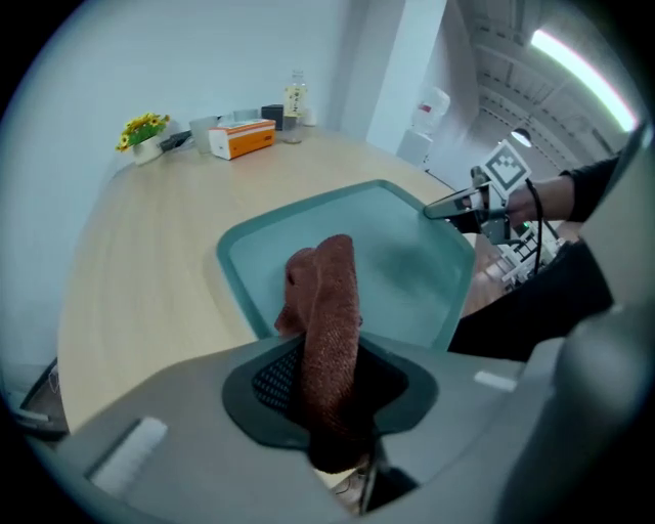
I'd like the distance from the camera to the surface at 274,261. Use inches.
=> 6.4 inches
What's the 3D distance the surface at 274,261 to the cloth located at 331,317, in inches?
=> 3.9 inches
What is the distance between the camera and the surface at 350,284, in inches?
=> 4.0 inches
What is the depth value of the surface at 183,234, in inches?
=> 6.3 inches
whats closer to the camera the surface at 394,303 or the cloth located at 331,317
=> The cloth located at 331,317
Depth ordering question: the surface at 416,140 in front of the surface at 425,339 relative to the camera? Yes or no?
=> No
